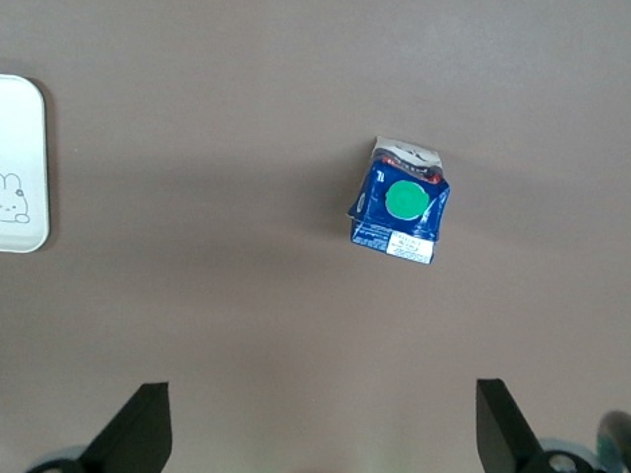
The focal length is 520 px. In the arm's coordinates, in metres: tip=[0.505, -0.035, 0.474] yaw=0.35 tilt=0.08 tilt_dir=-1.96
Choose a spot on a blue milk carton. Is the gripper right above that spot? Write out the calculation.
Blue milk carton: at (398, 211)
Going straight down, the gripper lands at: (359, 211)
Error right in the picture ≈ 0.031 m
Error up in the picture ≈ 0.001 m
Picture right, in the arm's axes = (cos(yaw), sin(yaw)) = (cos(0.35), sin(0.35)) = (0.939, 0.343)
Picture up, in the arm's axes = (-sin(yaw), cos(yaw)) = (-0.343, 0.939)
Move = error right * picture right + error up * picture up = 0.031 * (0.939, 0.343) + 0.001 * (-0.343, 0.939) = (0.029, 0.012) m
New position = tip + move = (0.505, -0.035) + (0.029, 0.012) = (0.534, -0.023) m
Length of the move = sqrt(0.029^2 + 0.012^2) = 0.031 m
Lined up (within 0.02 m)? 0.031 >= 0.02, so no
